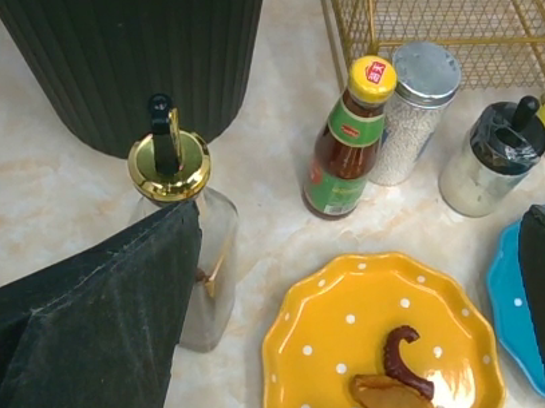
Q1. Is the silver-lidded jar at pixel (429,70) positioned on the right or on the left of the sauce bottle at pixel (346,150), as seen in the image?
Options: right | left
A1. right

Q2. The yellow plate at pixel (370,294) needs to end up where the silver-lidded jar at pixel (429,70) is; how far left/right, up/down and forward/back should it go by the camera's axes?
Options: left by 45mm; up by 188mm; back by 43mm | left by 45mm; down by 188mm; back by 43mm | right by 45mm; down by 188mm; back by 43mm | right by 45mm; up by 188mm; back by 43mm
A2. right by 45mm; up by 188mm; back by 43mm

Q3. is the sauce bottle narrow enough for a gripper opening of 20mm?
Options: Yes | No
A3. No

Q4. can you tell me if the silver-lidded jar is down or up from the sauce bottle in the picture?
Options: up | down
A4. up

